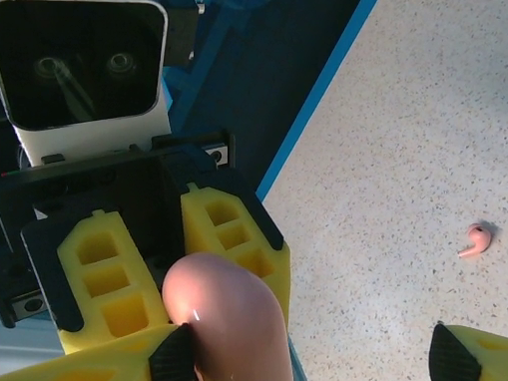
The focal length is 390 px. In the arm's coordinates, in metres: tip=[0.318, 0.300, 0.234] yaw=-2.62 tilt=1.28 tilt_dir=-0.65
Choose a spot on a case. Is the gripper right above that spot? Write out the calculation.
Case: pixel (230, 345)
Where the gripper would land: (311, 344)
Gap right in the image ≈ -0.005 m
Gap up in the image ≈ -0.003 m
Image right, in the arm's axes = (cos(yaw), sin(yaw)) = (cos(-2.62), sin(-2.62)) = (-0.867, -0.498)
Image up, in the arm's axes = (-sin(yaw), cos(yaw)) = (0.498, -0.867)
Move = gap right × image right + gap up × image up = -0.005 × (-0.867, -0.498) + (-0.003) × (0.498, -0.867) = (0.003, 0.005) m
New position = tip + move = (0.318, 0.300) + (0.003, 0.005) = (0.321, 0.305) m
Length of the move = √(0.003² + 0.005²) = 0.006 m
Lined up (within 0.02 m)? 0.006 < 0.02, so yes
